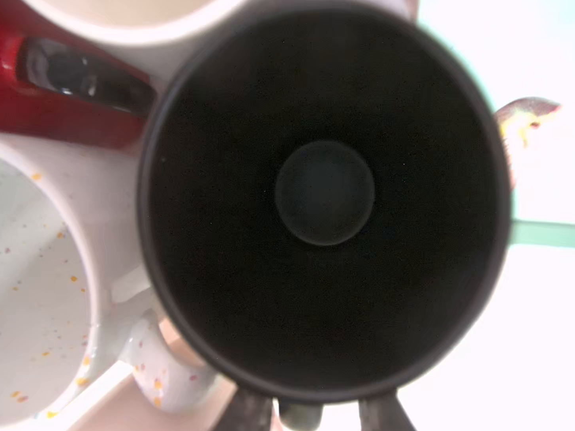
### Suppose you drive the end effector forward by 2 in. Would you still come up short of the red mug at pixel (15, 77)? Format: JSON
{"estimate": false}

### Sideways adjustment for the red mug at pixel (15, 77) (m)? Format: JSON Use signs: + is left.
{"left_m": 0.095}

